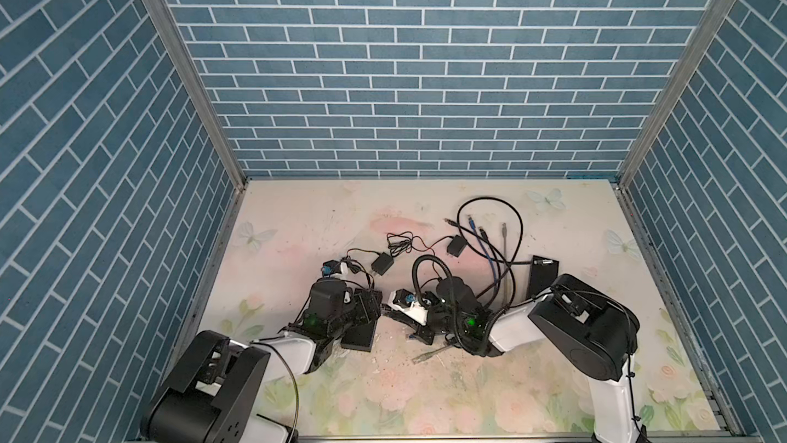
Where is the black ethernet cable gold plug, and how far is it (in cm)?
(458, 226), 111.6 cm
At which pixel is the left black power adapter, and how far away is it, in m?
(384, 262), 1.030 m
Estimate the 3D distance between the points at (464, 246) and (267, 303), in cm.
51.4
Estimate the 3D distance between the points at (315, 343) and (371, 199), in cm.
58.4
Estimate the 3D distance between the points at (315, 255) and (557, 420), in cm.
67.9
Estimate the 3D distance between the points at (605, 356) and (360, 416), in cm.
51.8
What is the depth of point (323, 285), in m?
0.741
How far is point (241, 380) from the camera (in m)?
0.458
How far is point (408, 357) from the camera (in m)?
0.890
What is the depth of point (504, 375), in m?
0.865
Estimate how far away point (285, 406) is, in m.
0.827
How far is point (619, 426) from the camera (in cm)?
60.8
